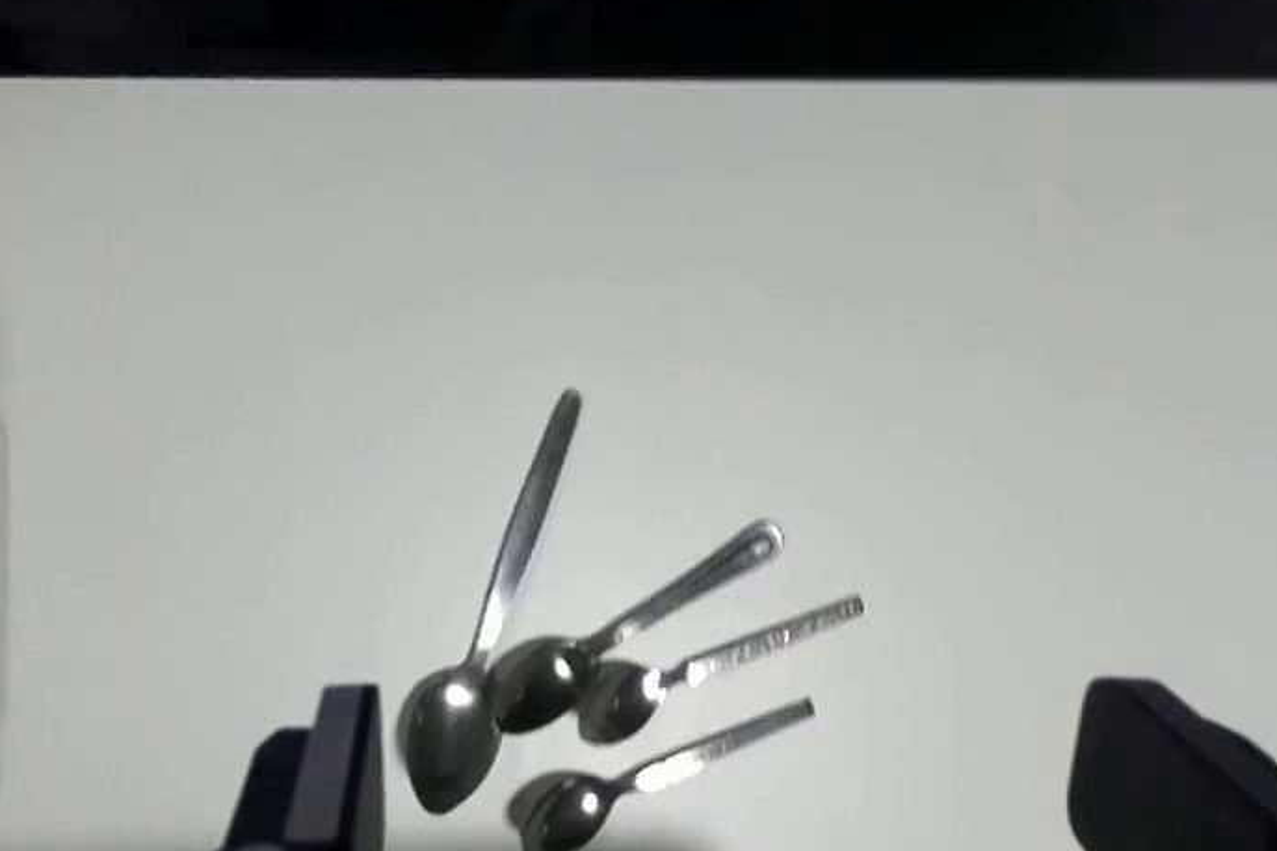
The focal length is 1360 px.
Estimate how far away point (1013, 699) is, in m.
0.547
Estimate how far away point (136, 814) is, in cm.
52.0
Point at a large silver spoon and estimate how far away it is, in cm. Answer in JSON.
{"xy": [547, 669], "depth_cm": 50.9}
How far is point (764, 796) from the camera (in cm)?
54.5
